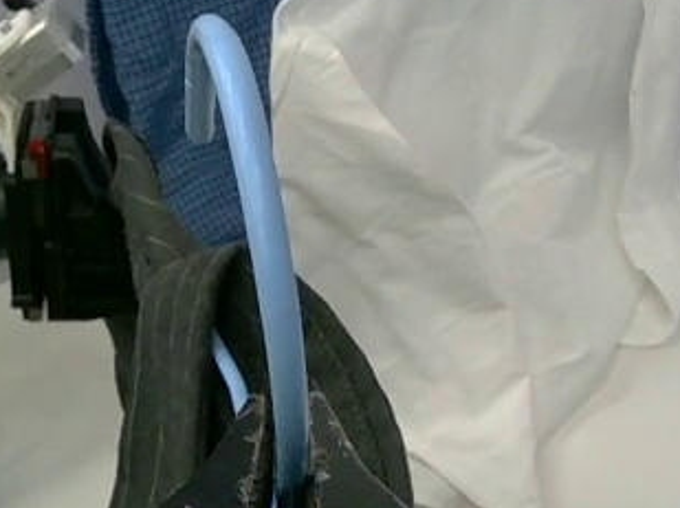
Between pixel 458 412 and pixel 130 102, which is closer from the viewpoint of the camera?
pixel 458 412

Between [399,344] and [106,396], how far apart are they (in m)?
0.279

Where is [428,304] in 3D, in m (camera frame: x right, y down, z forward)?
(0.069, 0.040, 0.682)

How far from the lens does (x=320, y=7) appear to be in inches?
22.23

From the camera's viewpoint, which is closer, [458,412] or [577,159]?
[458,412]

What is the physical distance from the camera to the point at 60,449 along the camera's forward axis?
733 millimetres

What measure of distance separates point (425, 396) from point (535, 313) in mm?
114

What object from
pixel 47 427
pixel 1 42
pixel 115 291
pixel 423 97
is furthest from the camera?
pixel 47 427

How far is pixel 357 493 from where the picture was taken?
0.098 meters

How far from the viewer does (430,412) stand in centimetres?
68.2

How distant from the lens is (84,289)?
44.1 cm

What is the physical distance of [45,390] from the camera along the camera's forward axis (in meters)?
0.785

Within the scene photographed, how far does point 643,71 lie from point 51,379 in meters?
0.604

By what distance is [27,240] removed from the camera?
1.351 feet

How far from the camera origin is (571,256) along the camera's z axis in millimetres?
755

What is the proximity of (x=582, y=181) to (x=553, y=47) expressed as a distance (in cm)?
12.2

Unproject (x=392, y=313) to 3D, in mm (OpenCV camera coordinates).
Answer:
(41, 47, 681)
